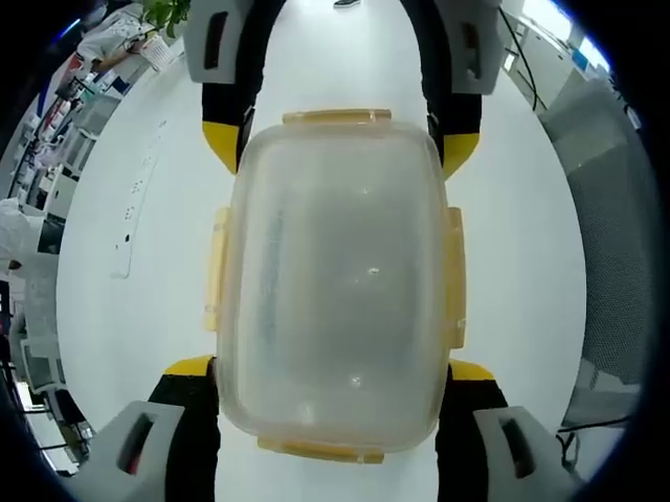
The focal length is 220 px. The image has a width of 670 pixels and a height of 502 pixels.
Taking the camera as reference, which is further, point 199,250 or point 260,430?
point 199,250

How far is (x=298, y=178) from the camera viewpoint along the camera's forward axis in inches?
5.03

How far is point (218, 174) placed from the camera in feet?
0.64

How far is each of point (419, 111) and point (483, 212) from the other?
0.12m

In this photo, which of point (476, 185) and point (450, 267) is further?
point (476, 185)

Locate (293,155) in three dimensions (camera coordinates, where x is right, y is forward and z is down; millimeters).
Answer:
(-24, 127, -65)

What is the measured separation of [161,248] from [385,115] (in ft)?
0.80

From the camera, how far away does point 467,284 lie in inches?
5.84

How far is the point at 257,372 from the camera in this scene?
0.349ft

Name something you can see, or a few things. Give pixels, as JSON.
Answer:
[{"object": "white power strip", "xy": [134, 209]}, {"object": "white table", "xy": [136, 314]}, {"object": "clear container", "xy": [335, 282]}]

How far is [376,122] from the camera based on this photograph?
4.17 inches

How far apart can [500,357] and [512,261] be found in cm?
8.2

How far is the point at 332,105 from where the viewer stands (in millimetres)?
194

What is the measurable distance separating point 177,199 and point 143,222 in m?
0.07

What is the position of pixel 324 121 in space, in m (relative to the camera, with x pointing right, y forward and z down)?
(-0.004, 0.109, -0.078)

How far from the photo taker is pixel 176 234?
19.1cm

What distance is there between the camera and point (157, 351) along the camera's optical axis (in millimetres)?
172
